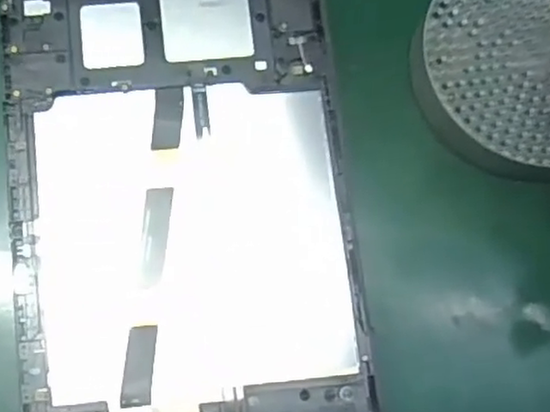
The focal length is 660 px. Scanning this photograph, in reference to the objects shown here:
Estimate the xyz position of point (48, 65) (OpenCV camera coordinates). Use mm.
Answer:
(-104, -64, 297)

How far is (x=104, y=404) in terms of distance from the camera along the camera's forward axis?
0.267 meters

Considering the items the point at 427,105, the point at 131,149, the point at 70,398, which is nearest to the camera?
the point at 70,398

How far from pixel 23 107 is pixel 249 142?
0.339 ft

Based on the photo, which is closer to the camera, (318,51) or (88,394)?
(88,394)

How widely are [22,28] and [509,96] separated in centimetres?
23.6

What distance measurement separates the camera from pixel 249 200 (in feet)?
0.980

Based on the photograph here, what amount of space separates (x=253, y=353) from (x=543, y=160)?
169 millimetres

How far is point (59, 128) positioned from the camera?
293 mm

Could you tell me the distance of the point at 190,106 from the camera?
0.303 meters

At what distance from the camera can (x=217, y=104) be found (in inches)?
12.06

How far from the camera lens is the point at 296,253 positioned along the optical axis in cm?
29.7

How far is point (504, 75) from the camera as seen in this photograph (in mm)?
348

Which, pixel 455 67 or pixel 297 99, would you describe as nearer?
pixel 297 99

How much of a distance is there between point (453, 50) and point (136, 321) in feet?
0.673

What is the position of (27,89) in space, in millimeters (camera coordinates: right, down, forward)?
(-112, -53, 292)

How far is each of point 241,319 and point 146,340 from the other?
0.042 metres

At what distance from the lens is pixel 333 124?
12.36 inches

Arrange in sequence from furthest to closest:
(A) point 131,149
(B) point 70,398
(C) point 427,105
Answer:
(C) point 427,105 > (A) point 131,149 > (B) point 70,398

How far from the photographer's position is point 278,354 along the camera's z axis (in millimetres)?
285

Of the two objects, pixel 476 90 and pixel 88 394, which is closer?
pixel 88 394

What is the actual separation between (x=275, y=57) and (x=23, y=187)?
130 millimetres

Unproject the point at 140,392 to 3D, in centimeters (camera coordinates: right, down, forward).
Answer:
(-5.7, 7.9, 27.1)
